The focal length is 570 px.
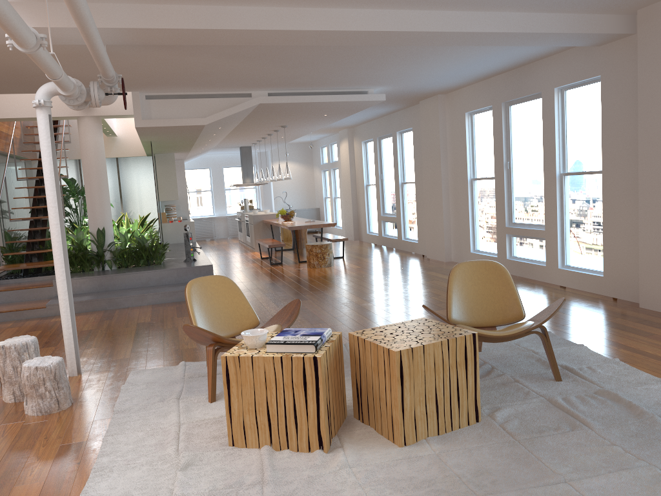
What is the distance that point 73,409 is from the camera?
3.83 m

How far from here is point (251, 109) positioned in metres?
8.01

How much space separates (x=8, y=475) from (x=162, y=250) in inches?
238

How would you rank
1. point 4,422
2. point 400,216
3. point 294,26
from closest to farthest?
point 4,422 < point 294,26 < point 400,216

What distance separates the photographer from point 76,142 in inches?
472

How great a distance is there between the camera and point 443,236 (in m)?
9.42

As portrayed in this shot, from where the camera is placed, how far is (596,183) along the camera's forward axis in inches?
247

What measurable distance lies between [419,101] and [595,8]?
15.7ft

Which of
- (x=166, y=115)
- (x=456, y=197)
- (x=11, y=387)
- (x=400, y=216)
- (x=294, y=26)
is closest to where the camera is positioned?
(x=11, y=387)

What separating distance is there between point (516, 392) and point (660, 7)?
3785 millimetres

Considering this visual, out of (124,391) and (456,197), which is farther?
(456,197)

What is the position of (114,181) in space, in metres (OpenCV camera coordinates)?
(-4.66, -1.44, 12.35)

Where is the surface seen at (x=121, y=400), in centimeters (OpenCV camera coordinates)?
(-144, 105, 395)

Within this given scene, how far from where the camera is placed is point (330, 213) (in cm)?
1652

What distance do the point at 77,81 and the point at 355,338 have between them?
10.3 feet

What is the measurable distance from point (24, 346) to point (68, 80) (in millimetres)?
1925

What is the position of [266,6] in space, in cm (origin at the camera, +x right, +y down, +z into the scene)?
(-50, -189, 447)

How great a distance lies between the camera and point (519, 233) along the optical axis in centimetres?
760

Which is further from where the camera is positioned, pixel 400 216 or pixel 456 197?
pixel 400 216

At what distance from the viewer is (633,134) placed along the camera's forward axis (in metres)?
5.62

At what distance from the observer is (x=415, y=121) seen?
10.3 m

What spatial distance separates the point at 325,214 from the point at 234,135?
5576 millimetres

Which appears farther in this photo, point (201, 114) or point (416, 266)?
point (416, 266)
